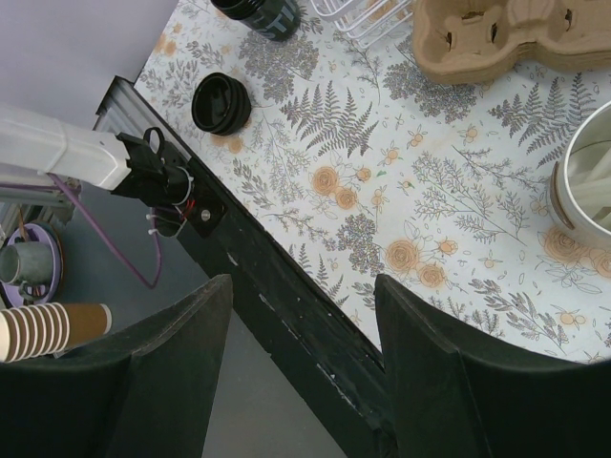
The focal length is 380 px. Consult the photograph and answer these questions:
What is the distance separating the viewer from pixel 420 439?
0.09 m

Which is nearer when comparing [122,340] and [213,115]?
[122,340]

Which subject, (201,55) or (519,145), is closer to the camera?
(519,145)

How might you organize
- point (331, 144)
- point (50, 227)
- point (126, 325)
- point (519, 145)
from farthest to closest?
point (50, 227), point (126, 325), point (331, 144), point (519, 145)

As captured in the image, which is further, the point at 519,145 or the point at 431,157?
the point at 431,157

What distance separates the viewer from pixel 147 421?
0.07 m

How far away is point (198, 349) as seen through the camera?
0.338 feet

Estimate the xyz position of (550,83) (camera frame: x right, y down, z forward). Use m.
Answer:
(0.259, -0.159, 0.392)

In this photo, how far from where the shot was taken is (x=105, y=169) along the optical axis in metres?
0.48

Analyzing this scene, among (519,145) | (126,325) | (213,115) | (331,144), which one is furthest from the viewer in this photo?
(126,325)

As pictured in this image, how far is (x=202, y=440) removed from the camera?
10.9 centimetres

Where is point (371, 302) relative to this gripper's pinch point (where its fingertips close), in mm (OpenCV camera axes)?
(86, 70, 330)

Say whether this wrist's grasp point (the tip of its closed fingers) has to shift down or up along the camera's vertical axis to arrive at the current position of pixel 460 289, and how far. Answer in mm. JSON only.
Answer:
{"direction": "down", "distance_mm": 45}

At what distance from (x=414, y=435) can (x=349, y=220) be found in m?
0.41

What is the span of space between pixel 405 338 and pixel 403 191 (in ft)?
1.26

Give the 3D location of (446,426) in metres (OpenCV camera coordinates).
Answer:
(0.028, 0.038, 0.073)

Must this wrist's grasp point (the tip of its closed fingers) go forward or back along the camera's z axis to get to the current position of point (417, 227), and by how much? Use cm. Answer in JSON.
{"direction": "forward", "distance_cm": 30.6}

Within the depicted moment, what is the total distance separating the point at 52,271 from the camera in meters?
0.80

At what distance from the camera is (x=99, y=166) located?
0.48m

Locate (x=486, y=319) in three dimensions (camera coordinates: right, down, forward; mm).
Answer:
(200, 95, 414)

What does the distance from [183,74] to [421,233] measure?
0.51m

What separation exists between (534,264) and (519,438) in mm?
399

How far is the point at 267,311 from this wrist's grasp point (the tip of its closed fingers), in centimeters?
42.4

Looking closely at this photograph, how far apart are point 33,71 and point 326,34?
1.729 feet

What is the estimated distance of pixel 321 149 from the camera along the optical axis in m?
0.53

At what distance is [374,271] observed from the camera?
18.87 inches

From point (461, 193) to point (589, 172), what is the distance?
0.417 feet
